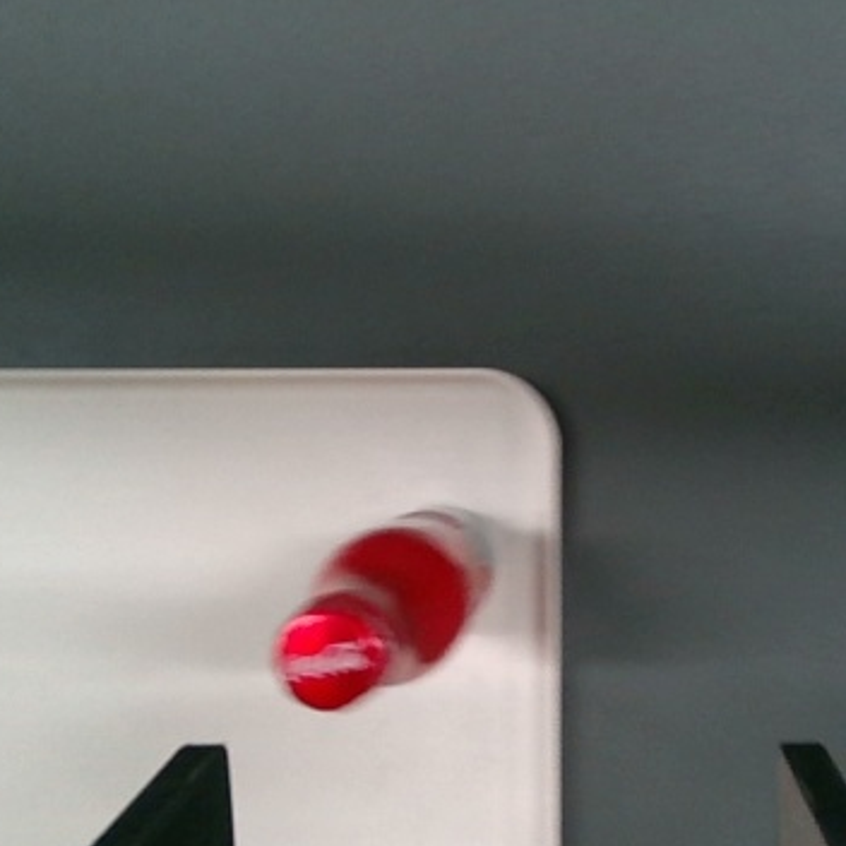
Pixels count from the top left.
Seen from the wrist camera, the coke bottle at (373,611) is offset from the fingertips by 4.1 centimetres left.
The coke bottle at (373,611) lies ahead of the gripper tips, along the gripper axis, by 10.5 centimetres.
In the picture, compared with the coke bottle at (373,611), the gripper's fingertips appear lower.
